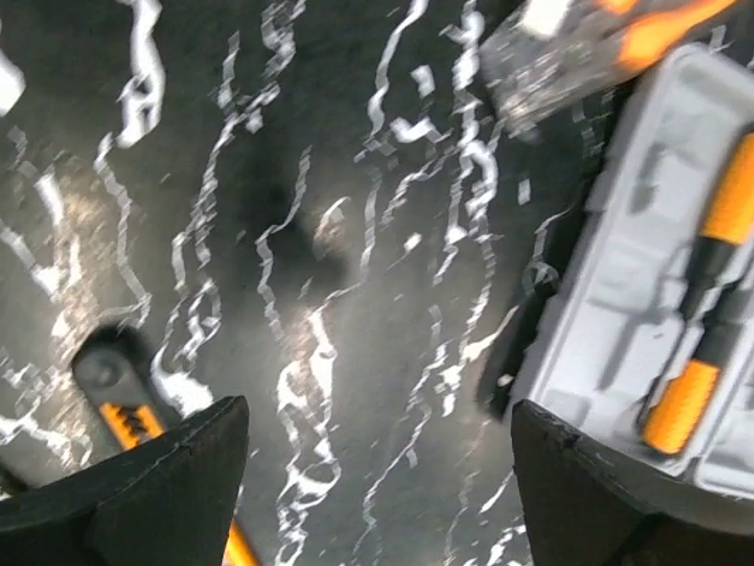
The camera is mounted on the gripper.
How far away is the case seen at (638, 354) from the hand's fingertips? (in metres) Digits only. -> 0.192
